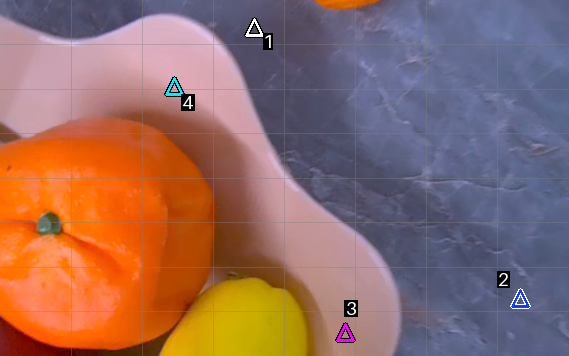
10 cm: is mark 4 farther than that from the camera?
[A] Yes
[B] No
[A]
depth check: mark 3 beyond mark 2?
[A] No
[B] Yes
[A]
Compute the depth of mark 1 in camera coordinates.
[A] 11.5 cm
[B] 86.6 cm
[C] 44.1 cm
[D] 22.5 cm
[D]
